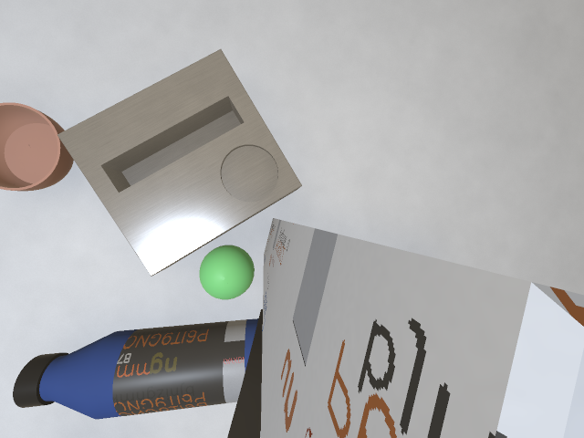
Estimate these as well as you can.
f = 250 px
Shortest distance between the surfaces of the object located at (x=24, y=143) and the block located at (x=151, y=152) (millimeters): 5 millimeters
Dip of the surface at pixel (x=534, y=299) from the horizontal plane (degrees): 45°
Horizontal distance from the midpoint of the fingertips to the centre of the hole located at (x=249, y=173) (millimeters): 81 millimeters
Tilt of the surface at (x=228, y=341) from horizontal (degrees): 53°
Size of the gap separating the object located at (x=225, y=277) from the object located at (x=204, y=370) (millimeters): 17 millimeters
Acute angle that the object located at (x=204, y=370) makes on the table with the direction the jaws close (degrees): 4°
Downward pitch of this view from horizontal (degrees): 84°
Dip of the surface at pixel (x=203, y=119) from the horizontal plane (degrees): 90°
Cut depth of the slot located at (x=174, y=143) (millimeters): 24 millimeters
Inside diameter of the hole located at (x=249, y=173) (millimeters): 41 millimeters
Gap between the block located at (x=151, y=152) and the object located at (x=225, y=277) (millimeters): 6 millimeters
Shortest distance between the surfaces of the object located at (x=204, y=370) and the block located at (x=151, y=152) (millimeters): 39 millimeters
